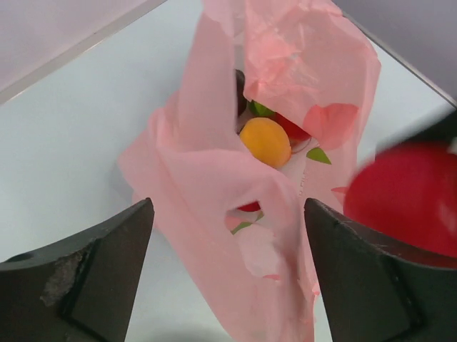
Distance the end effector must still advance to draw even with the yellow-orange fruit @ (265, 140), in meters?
0.19 m from the fingertips.

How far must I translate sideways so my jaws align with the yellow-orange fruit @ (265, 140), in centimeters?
5 cm right or so.

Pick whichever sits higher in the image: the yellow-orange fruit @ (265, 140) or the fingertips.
The yellow-orange fruit @ (265, 140) is higher in the image.

